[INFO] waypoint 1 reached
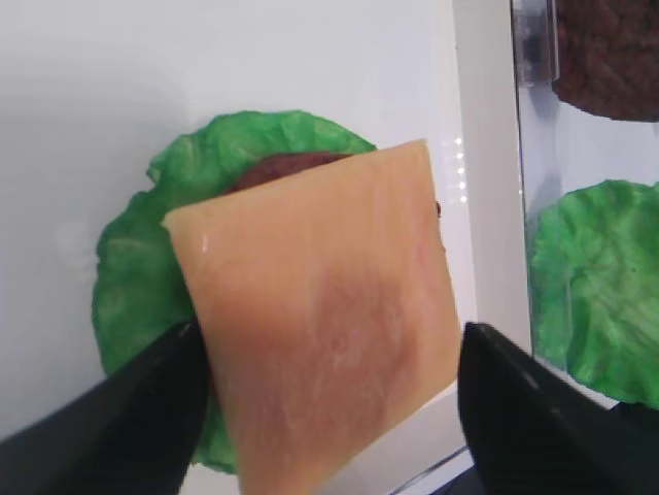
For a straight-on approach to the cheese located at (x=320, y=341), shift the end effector 4 mm to the left and 9 mm down.
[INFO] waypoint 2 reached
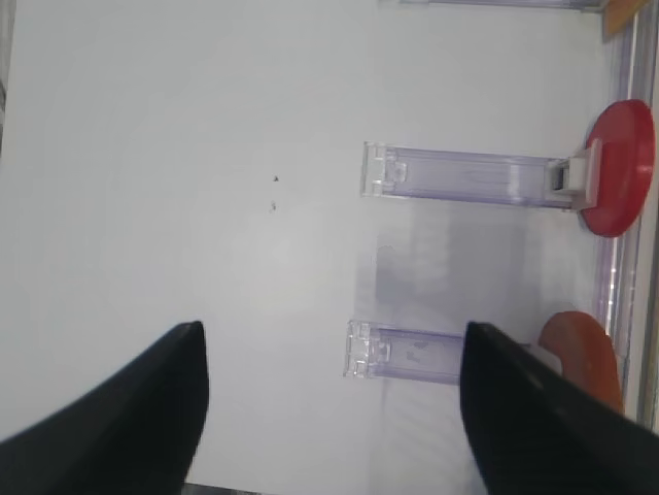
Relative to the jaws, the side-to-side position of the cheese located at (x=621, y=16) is 186 mm to the right.
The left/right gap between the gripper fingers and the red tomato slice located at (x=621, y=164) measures 161 mm to the right.
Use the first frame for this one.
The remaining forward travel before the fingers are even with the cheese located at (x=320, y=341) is 14 mm.
